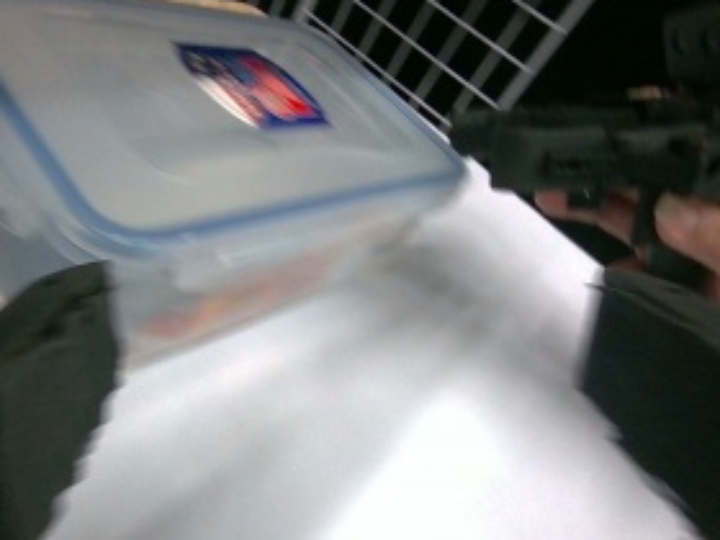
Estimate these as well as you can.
What is the distance between the surface at [1, 531] and the surface at [613, 173], measured point to point? Report lengths in cm.
Answer: 23.1 cm.
Between the surface at [1, 531] and the surface at [111, 438], which is at greater depth?
Answer: The surface at [111, 438].
does the surface at [114, 477] sit closer to the lens than the surface at [114, 358] does
(yes/no)
Answer: No.
